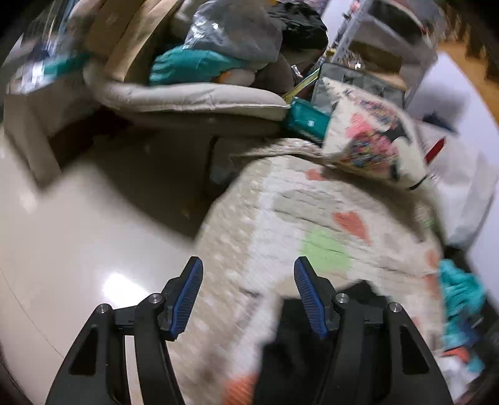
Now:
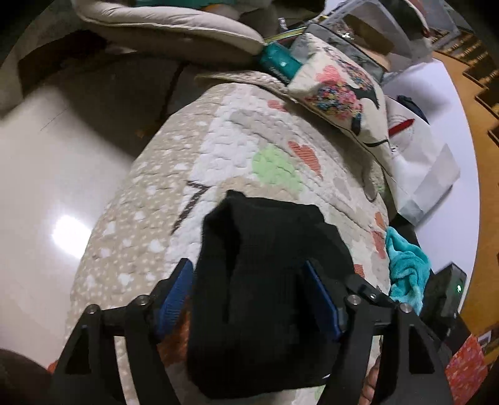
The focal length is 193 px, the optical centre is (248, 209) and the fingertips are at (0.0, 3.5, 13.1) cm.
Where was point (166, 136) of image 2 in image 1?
[214, 235]
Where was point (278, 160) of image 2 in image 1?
[326, 242]
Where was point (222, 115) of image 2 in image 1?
[264, 204]
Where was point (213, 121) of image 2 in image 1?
[257, 214]
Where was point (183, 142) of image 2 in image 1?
[232, 244]
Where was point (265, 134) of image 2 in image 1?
[309, 215]
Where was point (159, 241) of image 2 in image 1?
[223, 348]
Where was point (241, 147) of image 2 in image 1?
[288, 240]
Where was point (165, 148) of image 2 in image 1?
[215, 251]
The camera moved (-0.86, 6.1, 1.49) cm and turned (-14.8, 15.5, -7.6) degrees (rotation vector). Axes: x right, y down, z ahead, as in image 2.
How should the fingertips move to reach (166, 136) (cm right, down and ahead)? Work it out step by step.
Match in image 1: (214, 235)
Lens distortion: too large to triangulate
Depth by eye ~ 23.7 cm
Right of the camera ~ -11.4 cm
Down from the camera ~ -10.1 cm
From the fingertips = (right, down, depth) - fingertips = (-11.4, -10.1, 23.7) - (0.0, 3.5, 13.1) = (-11.4, -13.6, 10.6) cm
Would closing now pinch that exact spot? no
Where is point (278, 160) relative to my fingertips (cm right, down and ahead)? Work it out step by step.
Match in image 1: (326, 242)
Lens distortion: too large to triangulate
Depth by eye ~ 28.9 cm
Right of the camera ~ 4.7 cm
Down from the camera ~ -7.6 cm
From the fingertips = (right, down, depth) - fingertips = (4.7, -7.6, 28.9) - (0.0, 3.5, 13.1) = (4.7, -11.1, 15.8) cm
Would closing now pinch that exact spot? no
